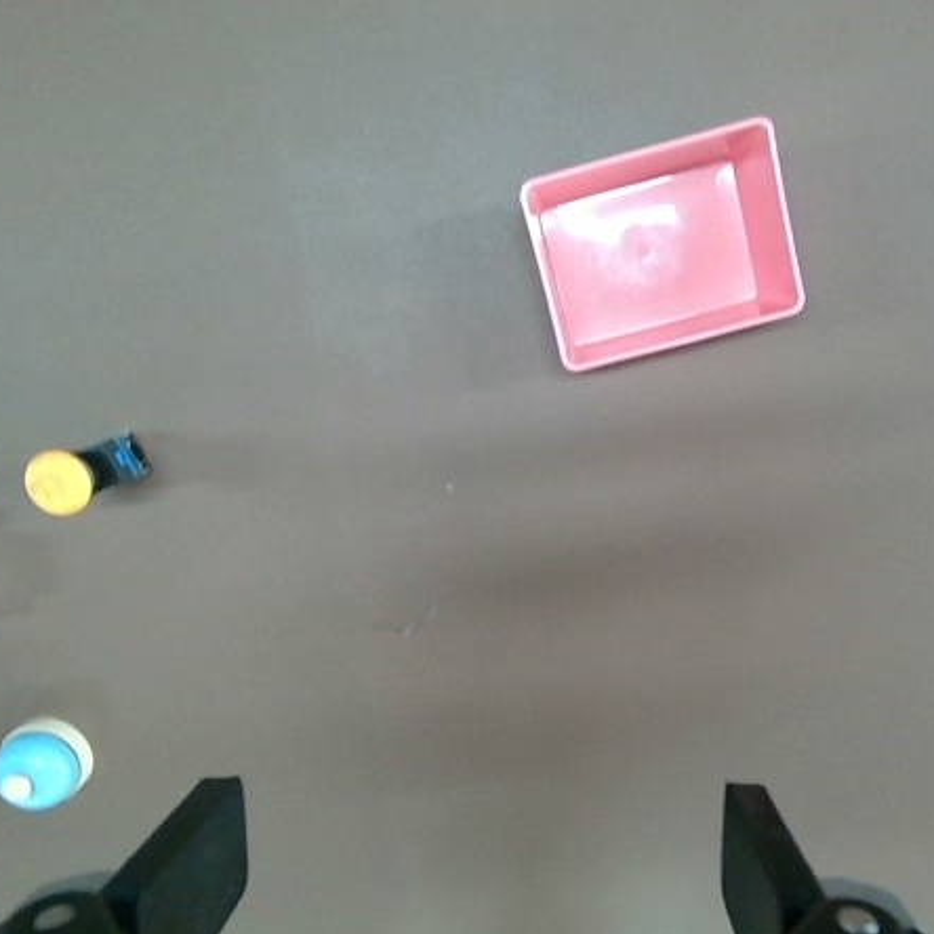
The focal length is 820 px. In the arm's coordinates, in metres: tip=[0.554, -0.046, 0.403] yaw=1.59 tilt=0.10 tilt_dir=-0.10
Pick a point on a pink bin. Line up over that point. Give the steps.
Pink bin: pixel (663, 240)
Where the gripper would land: (530, 470)
Offset right in the picture ≈ 0.087 m
Offset up in the picture ≈ 0.150 m
Picture right, in the arm's axes = (cos(yaw), sin(yaw)) = (cos(1.59), sin(1.59)) = (-0.019, 1.000)
Picture up, in the arm's axes = (-sin(yaw), cos(yaw)) = (-1.000, -0.019)
Move = offset right × picture right + offset up × picture up = 0.087 × (-0.019, 1.000) + 0.150 × (-1.000, -0.019) = (-0.152, 0.084) m
Goal = tip + move = (0.554, -0.046) + (-0.152, 0.084) = (0.402, 0.038) m
Distance to move = √((-0.152)² + 0.084²) = 0.174 m
Already lined up (within 0.02 m)? 0.174 ≥ 0.02, so no
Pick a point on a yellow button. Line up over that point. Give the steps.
Yellow button: pixel (62, 484)
Where the gripper would land: (530, 470)
Offset right in the picture ≈ -0.279 m
Offset up in the picture ≈ 0.007 m
Picture right, in the arm's axes = (cos(yaw), sin(yaw)) = (cos(1.59), sin(1.59)) = (-0.019, 1.000)
Picture up, in the arm's axes = (-sin(yaw), cos(yaw)) = (-1.000, -0.019)
Move = offset right × picture right + offset up × picture up = -0.279 × (-0.019, 1.000) + 0.007 × (-1.000, -0.019) = (-0.002, -0.279) m
Goal = tip + move = (0.554, -0.046) + (-0.002, -0.279) = (0.552, -0.325) m
Distance to move = √((-0.002)² + (-0.279)²) = 0.279 m
Already lined up (within 0.02 m)? 0.279 ≥ 0.02, so no
